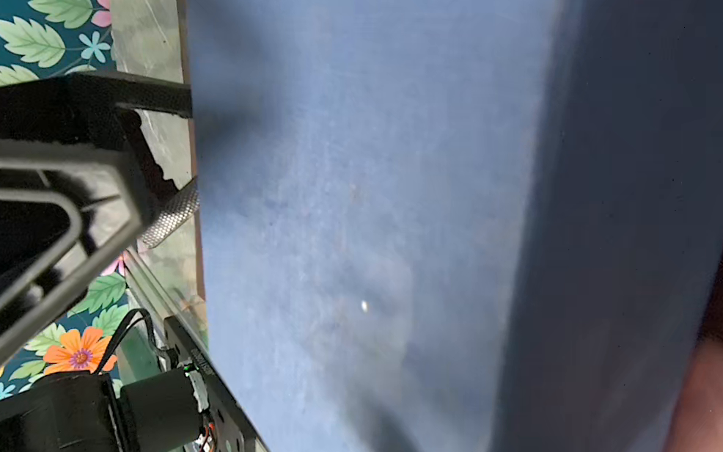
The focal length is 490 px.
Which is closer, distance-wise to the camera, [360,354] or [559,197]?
[559,197]

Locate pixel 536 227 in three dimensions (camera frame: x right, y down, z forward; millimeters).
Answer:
(23, 0, 63)

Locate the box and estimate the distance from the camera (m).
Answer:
(412, 183), 0.078 m

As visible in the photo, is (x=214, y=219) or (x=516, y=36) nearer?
(x=516, y=36)

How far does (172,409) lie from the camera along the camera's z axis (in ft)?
1.376

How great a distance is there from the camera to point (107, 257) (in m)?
0.119

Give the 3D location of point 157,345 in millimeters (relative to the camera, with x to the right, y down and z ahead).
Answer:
(-238, 132, 590)

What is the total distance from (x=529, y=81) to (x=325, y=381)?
7.7cm

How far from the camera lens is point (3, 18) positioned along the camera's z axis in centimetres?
56.3

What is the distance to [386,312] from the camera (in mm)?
89

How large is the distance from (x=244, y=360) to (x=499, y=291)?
0.104 m

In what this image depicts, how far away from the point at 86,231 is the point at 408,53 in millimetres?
87

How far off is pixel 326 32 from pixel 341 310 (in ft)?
0.166

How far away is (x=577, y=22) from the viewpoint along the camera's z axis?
55 millimetres

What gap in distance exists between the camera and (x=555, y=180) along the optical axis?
0.201 ft

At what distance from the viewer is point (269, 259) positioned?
0.126 meters

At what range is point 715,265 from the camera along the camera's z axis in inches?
4.11
